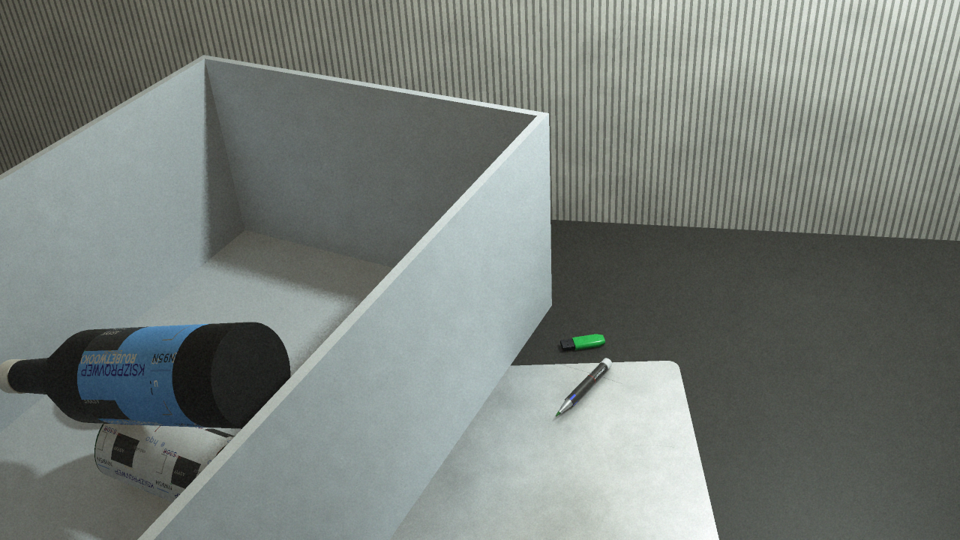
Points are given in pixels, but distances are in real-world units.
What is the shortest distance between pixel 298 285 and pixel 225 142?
0.603 ft

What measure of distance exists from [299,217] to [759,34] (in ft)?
1.790

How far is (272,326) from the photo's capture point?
3.275ft

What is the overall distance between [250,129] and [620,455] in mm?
533

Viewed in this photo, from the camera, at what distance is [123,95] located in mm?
1250

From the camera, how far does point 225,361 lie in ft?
2.201

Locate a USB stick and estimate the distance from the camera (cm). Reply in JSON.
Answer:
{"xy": [583, 342], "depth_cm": 94.4}

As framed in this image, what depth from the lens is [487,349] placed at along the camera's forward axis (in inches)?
34.25

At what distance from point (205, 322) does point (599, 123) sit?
505mm

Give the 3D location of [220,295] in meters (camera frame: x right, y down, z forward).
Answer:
(-0.281, 0.027, 1.048)

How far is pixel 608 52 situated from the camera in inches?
43.20

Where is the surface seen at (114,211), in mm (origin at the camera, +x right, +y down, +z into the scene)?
(-362, -57, 959)

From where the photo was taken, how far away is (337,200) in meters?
1.054

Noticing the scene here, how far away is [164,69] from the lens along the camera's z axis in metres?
1.216

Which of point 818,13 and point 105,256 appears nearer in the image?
point 105,256

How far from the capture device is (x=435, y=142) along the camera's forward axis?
0.947 meters

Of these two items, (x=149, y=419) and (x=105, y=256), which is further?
(x=105, y=256)

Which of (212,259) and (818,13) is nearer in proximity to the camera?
(818,13)
